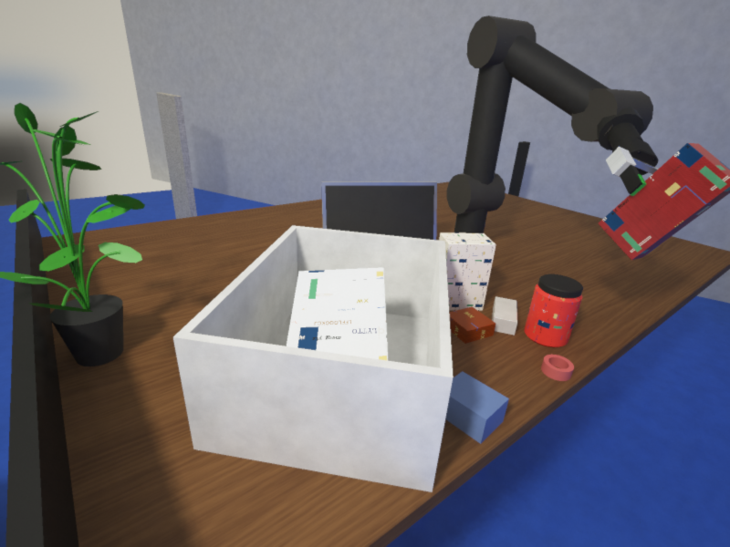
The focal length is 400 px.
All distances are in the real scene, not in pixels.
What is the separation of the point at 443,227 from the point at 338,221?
0.469 meters

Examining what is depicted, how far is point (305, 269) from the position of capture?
0.813 m

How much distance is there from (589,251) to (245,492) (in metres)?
1.186

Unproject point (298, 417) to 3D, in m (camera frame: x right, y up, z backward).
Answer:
(-0.075, -0.164, -0.452)

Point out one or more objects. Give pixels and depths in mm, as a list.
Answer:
- box (467, 268): 815 mm
- jar (553, 310): 714 mm

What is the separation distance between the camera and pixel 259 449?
1.590 feet

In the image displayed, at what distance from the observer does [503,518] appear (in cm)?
122.9

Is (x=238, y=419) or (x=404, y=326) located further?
(x=404, y=326)

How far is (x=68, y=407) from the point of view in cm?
55.7

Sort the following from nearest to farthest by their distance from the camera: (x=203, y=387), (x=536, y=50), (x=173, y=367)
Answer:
1. (x=203, y=387)
2. (x=173, y=367)
3. (x=536, y=50)

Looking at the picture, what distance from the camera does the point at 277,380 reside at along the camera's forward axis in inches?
17.06

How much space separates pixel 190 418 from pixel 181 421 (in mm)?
78

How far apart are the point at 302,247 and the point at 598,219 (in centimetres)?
131.4

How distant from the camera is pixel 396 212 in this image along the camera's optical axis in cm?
108.4

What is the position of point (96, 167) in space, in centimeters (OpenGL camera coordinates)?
(-41.7, 16.5, -61.7)

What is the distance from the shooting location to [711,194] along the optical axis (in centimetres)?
58.1

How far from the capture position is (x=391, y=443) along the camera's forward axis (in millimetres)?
445

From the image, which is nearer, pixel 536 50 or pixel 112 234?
pixel 536 50
